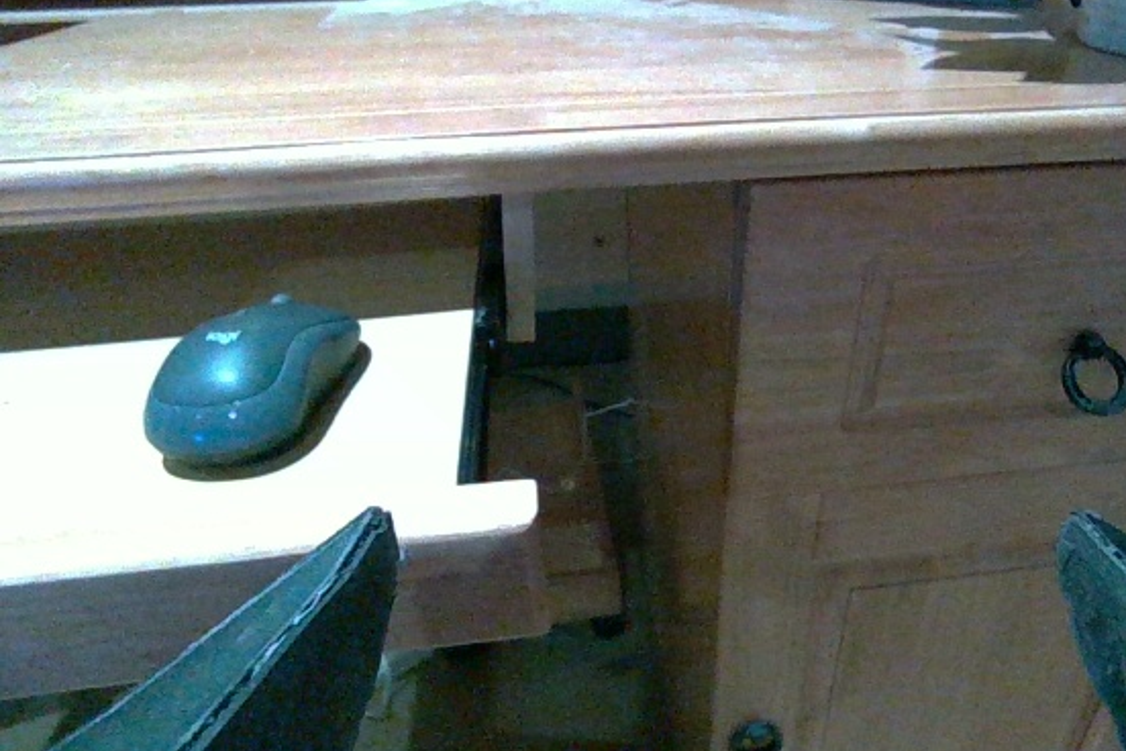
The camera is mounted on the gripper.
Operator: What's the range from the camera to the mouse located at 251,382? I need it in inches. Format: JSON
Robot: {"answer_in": 10.7}
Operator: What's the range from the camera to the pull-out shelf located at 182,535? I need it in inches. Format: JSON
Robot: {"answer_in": 8.6}
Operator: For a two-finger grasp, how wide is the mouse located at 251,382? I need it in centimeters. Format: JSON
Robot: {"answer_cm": 5.2}
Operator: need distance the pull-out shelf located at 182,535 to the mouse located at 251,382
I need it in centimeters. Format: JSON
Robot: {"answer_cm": 6.6}
